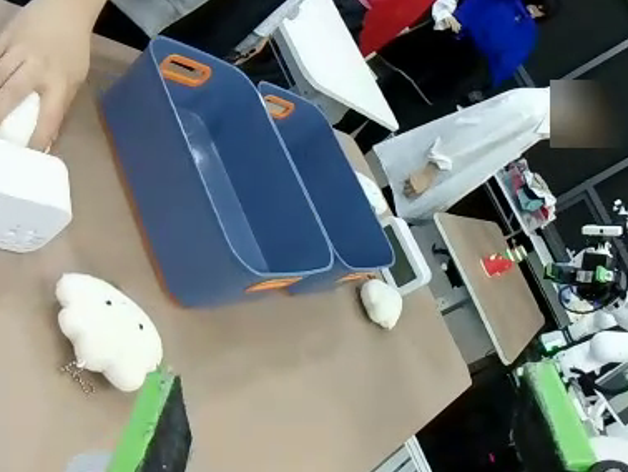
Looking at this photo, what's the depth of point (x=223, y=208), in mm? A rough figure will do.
719
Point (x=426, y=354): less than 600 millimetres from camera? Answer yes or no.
No.
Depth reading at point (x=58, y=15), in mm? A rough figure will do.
474
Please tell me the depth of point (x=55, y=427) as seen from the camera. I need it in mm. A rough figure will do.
393
